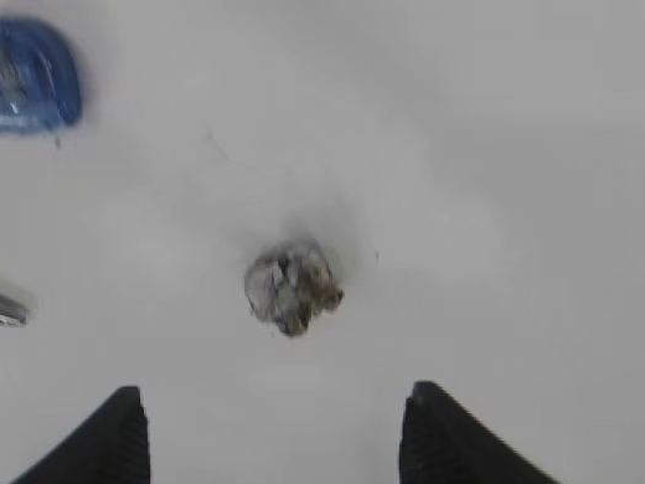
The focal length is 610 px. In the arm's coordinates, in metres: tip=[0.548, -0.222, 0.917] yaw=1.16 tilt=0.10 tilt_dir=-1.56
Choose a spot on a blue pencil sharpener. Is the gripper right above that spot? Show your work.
Blue pencil sharpener: at (15, 65)
Where the gripper would land: (294, 195)
Gap right in the picture ≈ -0.092 m
Gap up in the picture ≈ 0.047 m
Picture right, in the arm's axes = (cos(yaw), sin(yaw)) = (cos(1.16), sin(1.16)) = (0.399, 0.917)
Picture up, in the arm's axes = (-sin(yaw), cos(yaw)) = (-0.917, 0.399)
Move = gap right * picture right + gap up * picture up = -0.092 * (0.399, 0.917) + 0.047 * (-0.917, 0.399) = (-0.080, -0.066) m
Goal = tip + move = (0.548, -0.222) + (-0.080, -0.066) = (0.468, -0.288) m
Distance to move = sqrt((-0.080)^2 + (-0.066)^2) = 0.104 m
Lined up (within 0.02 m)? 0.104 >= 0.02, so no
